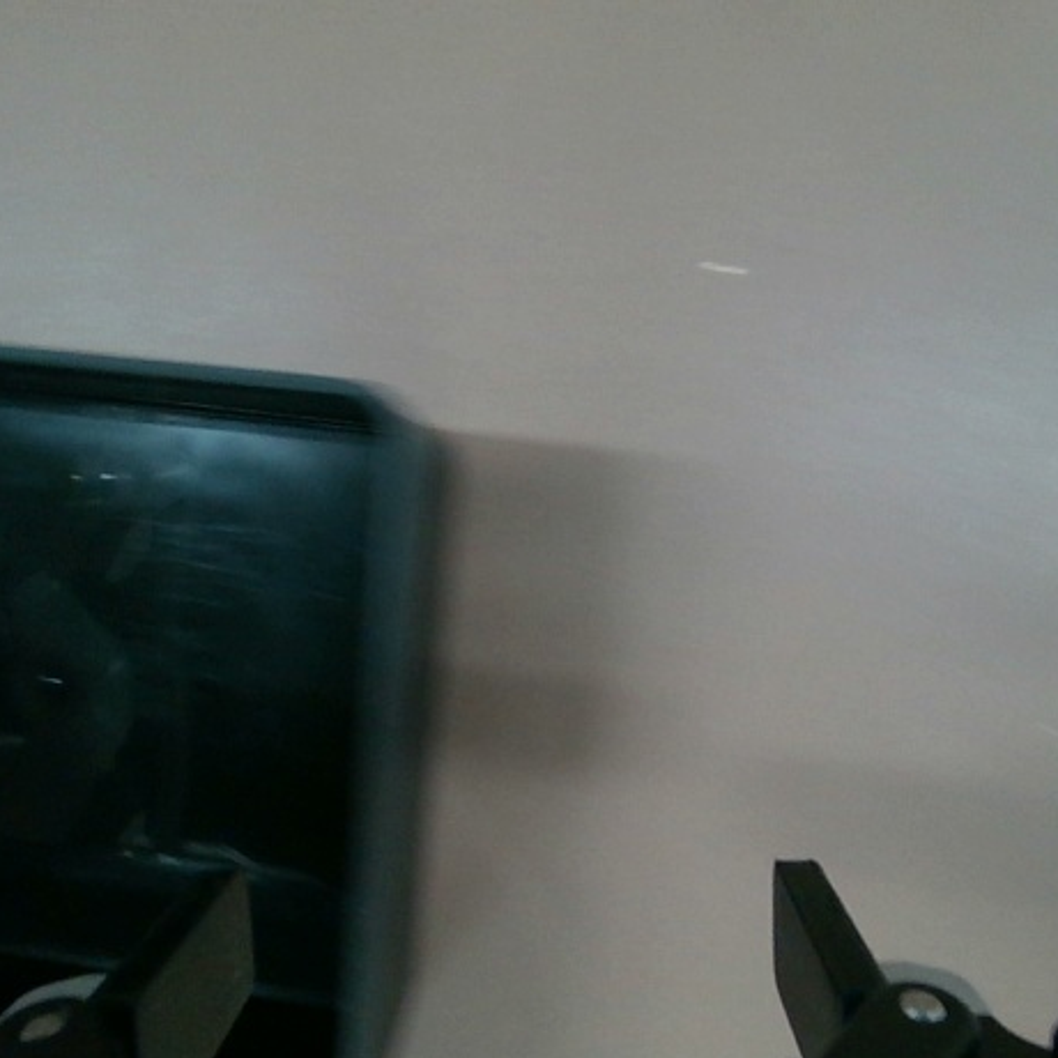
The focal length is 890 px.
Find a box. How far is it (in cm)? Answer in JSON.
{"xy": [134, 585], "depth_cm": 32.7}
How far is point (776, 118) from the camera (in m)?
0.30
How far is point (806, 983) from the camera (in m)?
0.13
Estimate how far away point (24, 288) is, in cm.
32.9
